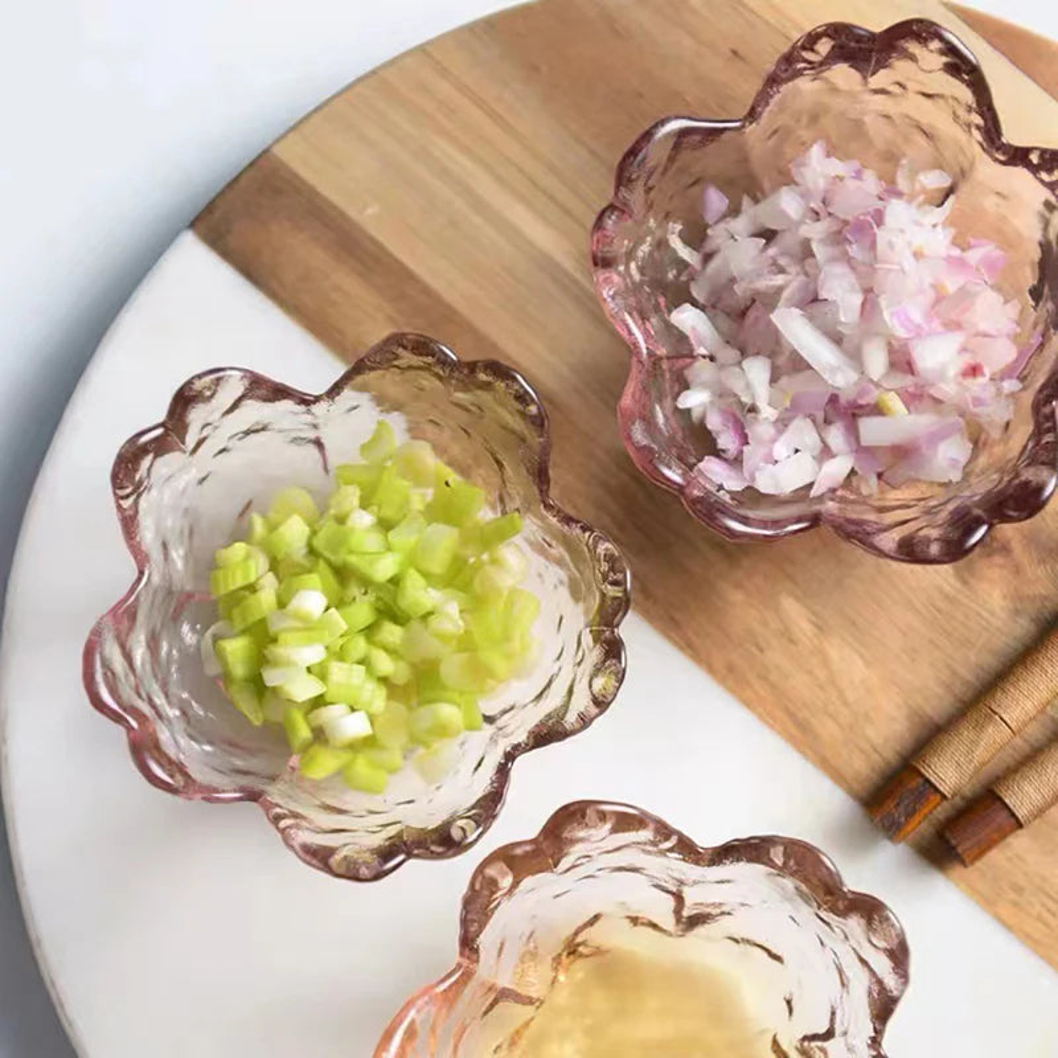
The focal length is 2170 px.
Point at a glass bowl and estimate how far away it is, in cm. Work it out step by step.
Location: (302, 446)
Opposite edges: (91, 632), (623, 561)
Size in the image = √((623 − 91)² + (632 − 561)²) = 537 px
True size ≈ 9.1 cm
Depth = focal length × true size ÷ size in the image = 2170 × 9.1 ÷ 537 = 36.8 cm
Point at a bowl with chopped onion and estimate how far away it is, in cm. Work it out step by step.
Location: (353, 605)
Opposite edges: (83, 676), (603, 537)
Size in the image = √((603 − 83)² + (676 − 537)²) = 538 px
True size ≈ 9.0 cm
Depth = focal length × true size ÷ size in the image = 2170 × 9.0 ÷ 538 = 36.3 cm
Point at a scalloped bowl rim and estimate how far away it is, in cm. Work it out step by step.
Location: (511, 753)
Opposite edges: (277, 828), (447, 348)
Size in the image = √((447 − 277)² + (828 − 348)²) = 509 px
True size ≈ 8.3 cm
Depth = focal length × true size ÷ size in the image = 2170 × 8.3 ÷ 509 = 35.4 cm
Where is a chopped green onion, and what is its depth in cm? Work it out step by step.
Location: (373, 614)
Opposite edges: (286, 738), (468, 482)
Size in the image = √((468 − 286)² + (738 − 482)²) = 314 px
True size ≈ 5.2 cm
Depth = focal length × true size ÷ size in the image = 2170 × 5.2 ÷ 314 = 35.9 cm
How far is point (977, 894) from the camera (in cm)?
37.2
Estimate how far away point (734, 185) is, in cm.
39.0
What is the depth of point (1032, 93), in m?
0.39
